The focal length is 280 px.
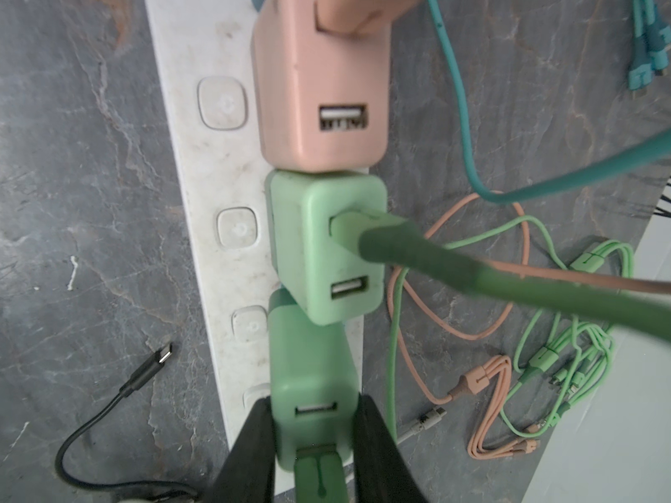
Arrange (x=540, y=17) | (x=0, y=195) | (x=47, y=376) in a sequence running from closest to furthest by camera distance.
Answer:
(x=0, y=195)
(x=47, y=376)
(x=540, y=17)

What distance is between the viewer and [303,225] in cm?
7.6

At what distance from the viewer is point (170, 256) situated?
0.426 feet

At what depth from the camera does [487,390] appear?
0.28m

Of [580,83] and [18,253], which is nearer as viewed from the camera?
[18,253]

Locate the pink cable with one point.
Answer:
(614,283)

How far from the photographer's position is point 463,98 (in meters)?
0.17

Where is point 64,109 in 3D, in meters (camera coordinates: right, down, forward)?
(-0.104, -0.051, 0.099)

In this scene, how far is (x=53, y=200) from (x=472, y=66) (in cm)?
21.6

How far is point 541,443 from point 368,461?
422 mm

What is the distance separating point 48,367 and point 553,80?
0.32 meters

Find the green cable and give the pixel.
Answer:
(572,300)

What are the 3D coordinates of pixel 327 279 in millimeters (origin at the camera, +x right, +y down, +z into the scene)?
(-3, 7, 81)

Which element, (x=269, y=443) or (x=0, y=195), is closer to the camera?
(x=269, y=443)

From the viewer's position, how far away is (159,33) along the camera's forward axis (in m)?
0.08

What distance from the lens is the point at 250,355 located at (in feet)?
0.42

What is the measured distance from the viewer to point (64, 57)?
95 mm

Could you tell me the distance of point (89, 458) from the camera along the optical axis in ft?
0.47

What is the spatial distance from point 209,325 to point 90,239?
63 millimetres
